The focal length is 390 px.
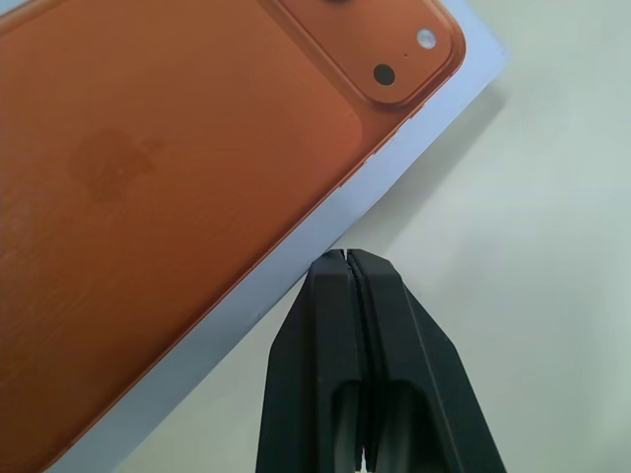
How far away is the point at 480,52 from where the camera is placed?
11.6 cm

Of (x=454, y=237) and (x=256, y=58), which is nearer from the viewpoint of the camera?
(x=256, y=58)

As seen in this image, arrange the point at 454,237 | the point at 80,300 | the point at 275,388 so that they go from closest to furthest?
1. the point at 275,388
2. the point at 80,300
3. the point at 454,237

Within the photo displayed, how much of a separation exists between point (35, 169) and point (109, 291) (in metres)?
0.033

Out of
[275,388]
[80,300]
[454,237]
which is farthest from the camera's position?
[454,237]

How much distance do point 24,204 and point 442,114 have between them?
0.108 metres

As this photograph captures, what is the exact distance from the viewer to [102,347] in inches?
3.32

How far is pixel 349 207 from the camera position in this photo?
9.9 cm

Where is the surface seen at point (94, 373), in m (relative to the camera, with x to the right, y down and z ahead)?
(-0.047, 0.030, 0.083)

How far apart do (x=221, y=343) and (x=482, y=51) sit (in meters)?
0.112

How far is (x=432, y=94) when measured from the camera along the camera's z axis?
109mm

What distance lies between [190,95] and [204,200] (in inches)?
1.08

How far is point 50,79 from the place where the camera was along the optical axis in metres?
0.089

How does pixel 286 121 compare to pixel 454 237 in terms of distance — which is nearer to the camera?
pixel 286 121

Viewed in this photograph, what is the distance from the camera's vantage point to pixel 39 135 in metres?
0.089

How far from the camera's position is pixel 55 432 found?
0.080 meters

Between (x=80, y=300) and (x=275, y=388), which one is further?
(x=80, y=300)

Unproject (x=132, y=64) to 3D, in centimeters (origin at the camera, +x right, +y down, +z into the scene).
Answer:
(-4.3, -4.2, 9.4)

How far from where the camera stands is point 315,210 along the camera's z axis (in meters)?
0.095

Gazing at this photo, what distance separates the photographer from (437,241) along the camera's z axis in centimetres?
14.1

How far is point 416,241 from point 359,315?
0.249 feet

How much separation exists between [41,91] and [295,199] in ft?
0.210

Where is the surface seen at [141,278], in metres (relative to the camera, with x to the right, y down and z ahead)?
(-0.039, 0.010, 0.089)
